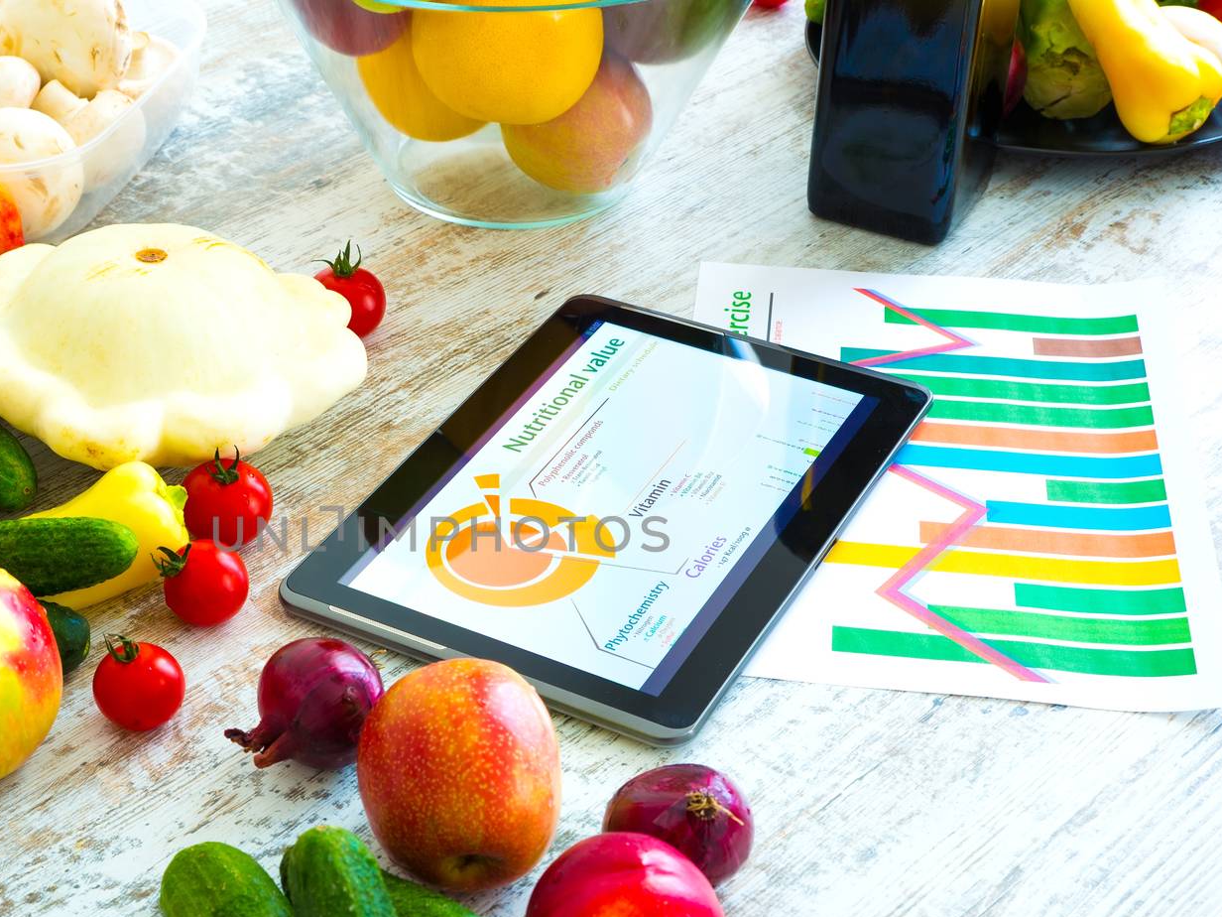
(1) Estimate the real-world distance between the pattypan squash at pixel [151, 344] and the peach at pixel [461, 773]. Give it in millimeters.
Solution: The vector from the pattypan squash at pixel [151, 344] to the peach at pixel [461, 773] has a length of 254 millimeters.
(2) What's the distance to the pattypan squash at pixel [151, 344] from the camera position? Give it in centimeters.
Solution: The pattypan squash at pixel [151, 344] sits 83.4 centimeters from the camera.
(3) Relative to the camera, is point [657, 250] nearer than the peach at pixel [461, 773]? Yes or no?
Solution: no
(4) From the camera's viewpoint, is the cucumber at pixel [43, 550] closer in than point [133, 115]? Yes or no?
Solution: yes
